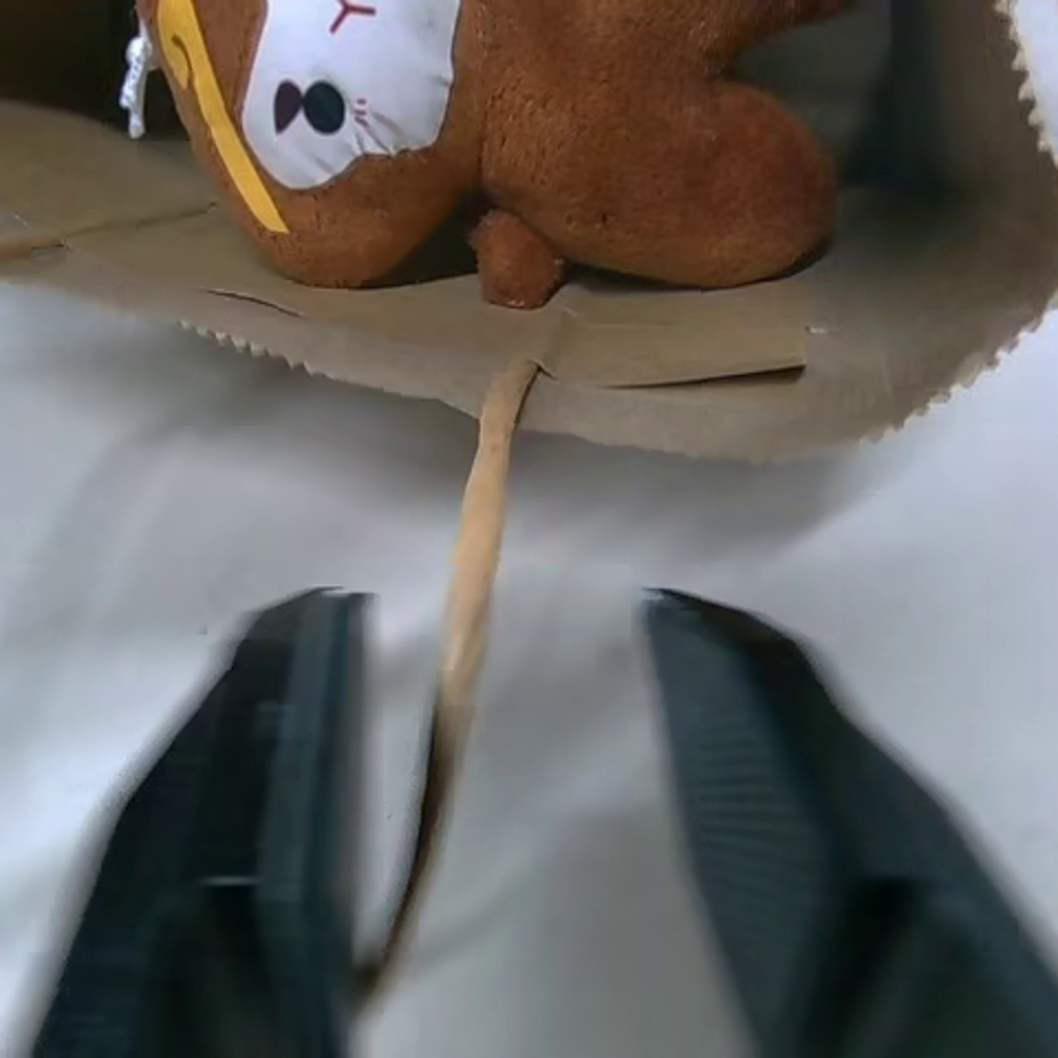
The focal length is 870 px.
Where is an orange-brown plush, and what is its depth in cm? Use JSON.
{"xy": [591, 126], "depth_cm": 13.1}
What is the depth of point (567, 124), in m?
0.132
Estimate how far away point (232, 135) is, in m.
0.143
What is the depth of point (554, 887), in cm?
8.9
